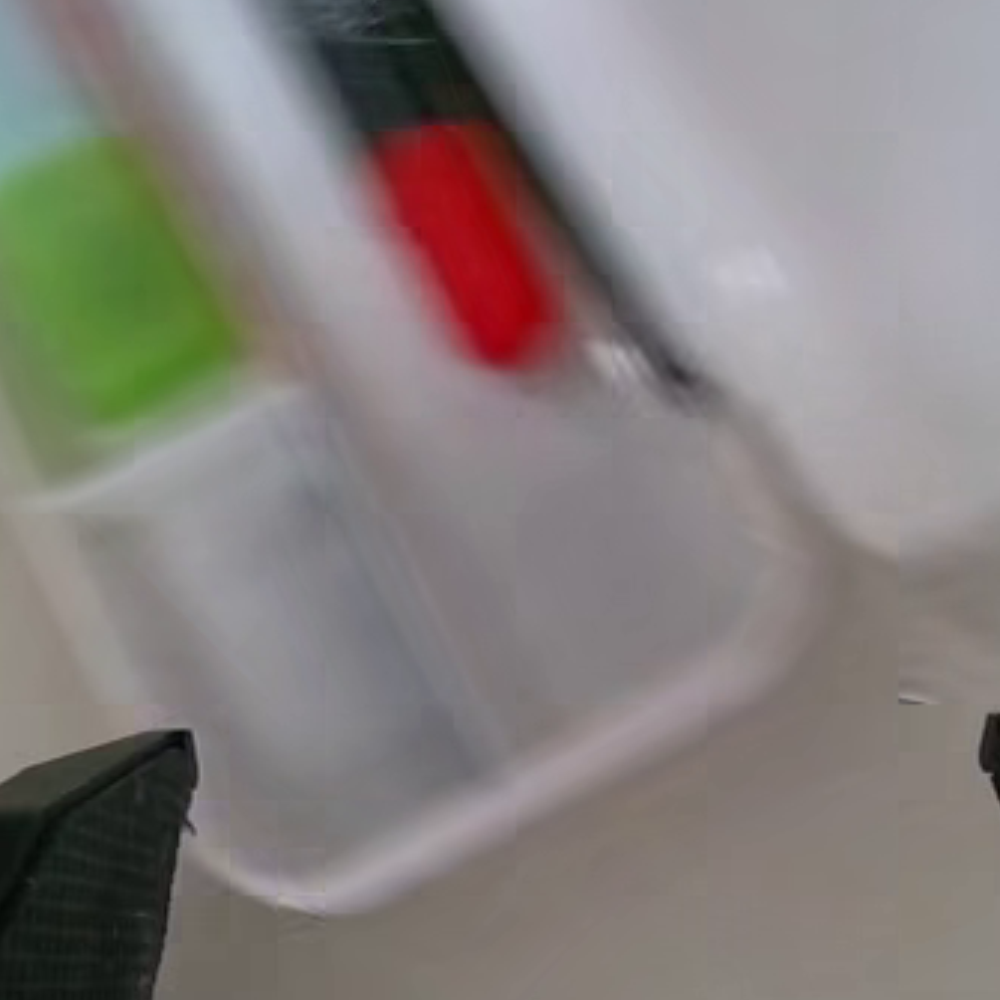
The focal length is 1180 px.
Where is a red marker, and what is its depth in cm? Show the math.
Position in the image: (374, 37)
Opposite edges: (368, 165), (472, 112)
Apparent size = √((472 − 368)² + (165 − 112)²) = 117 px
True size ≈ 1.7 cm
Depth = focal length × true size ÷ apparent size = 1180 × 1.7 ÷ 117 = 17.1 cm
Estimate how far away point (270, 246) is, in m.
0.17
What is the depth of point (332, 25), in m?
0.17
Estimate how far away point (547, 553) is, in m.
0.16
